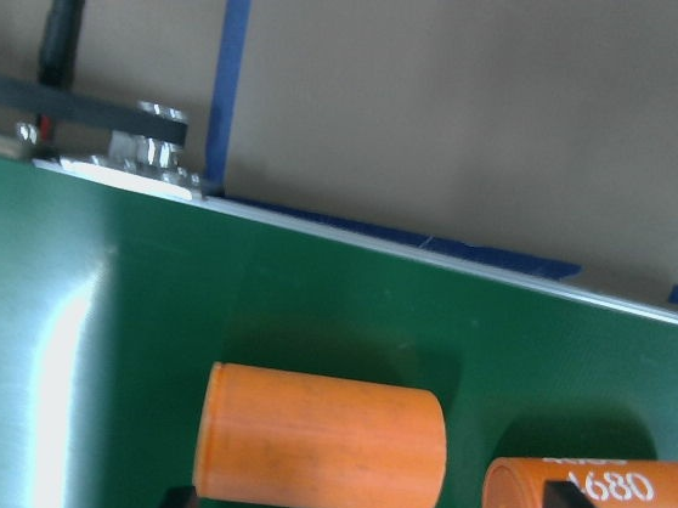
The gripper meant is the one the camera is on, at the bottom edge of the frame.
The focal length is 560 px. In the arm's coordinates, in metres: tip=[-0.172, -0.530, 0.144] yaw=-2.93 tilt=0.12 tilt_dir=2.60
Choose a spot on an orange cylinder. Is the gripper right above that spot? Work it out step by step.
Orange cylinder: at (295, 440)
Going straight down, the gripper lands at: (346, 429)
Offset right in the image ≈ -0.018 m
Offset up in the image ≈ -0.002 m
Image right, in the arm's axes = (cos(yaw), sin(yaw)) = (cos(-2.93), sin(-2.93)) = (-0.978, -0.210)
Image up, in the arm's axes = (-sin(yaw), cos(yaw)) = (0.210, -0.978)
Move = offset right · image right + offset up · image up = -0.018 · (-0.978, -0.210) + (-0.002) · (0.210, -0.978) = (0.017, 0.006) m
Goal = tip + move = (-0.172, -0.530) + (0.017, 0.006) = (-0.155, -0.524) m
Length of the move = √(0.017² + 0.006²) = 0.018 m
Lined up (within 0.02 m)? 0.018 < 0.02, so yes
